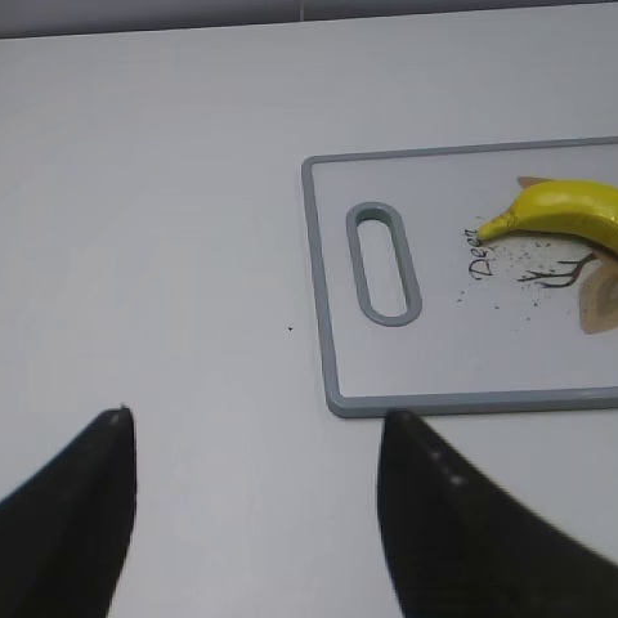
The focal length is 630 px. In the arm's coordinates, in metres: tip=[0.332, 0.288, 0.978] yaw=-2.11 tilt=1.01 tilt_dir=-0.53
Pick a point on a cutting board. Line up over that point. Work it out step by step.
Cutting board: at (440, 322)
Going straight down, the gripper lands: below the picture
Error right in the picture ≈ 0.116 m
Error up in the picture ≈ 0.180 m
Picture right, in the arm's axes = (cos(yaw), sin(yaw)) = (cos(-2.11), sin(-2.11)) = (-0.513, -0.858)
Picture up, in the arm's axes = (-sin(yaw), cos(yaw)) = (0.858, -0.513)
Move = error right × picture right + error up × picture up = 0.116 × (-0.513, -0.858) + 0.180 × (0.858, -0.513) = (0.095, -0.192) m
New position = tip + move = (0.332, 0.288) + (0.095, -0.192) = (0.427, 0.096) m
Length of the move = √(0.095² + (-0.192)²) = 0.214 m
Lined up to begin with (within 0.02 m)? 0.214 ≥ 0.02, so no
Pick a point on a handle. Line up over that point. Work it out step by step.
Handle: at (368, 211)
Going straight down, the gripper lands: below the picture
Error right in the picture ≈ 0.083 m
Error up in the picture ≈ 0.283 m
Picture right, in the arm's axes = (cos(yaw), sin(yaw)) = (cos(-2.11), sin(-2.11)) = (-0.513, -0.858)
Picture up, in the arm's axes = (-sin(yaw), cos(yaw)) = (0.858, -0.513)
Move = error right × picture right + error up × picture up = 0.083 × (-0.513, -0.858) + 0.283 × (0.858, -0.513) = (0.200, -0.216) m
New position = tip + move = (0.332, 0.288) + (0.200, -0.216) = (0.532, 0.072) m
Length of the move = √(0.200² + (-0.216)²) = 0.294 m
Lined up to begin with (within 0.02 m)? 0.294 ≥ 0.02, so no
